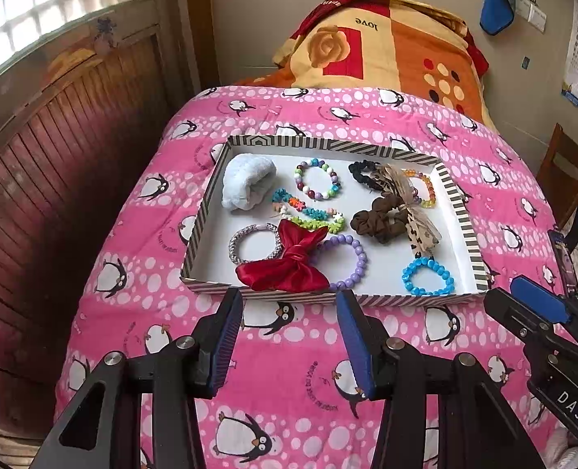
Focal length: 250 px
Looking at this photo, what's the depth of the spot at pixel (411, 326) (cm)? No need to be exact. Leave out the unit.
23
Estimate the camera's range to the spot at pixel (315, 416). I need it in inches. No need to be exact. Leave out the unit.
7
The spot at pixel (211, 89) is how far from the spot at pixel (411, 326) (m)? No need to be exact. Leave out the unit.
0.55
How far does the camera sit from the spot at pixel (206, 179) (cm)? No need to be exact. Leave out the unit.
33
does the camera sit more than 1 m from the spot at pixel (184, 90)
no
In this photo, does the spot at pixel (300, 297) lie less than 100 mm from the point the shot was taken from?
no
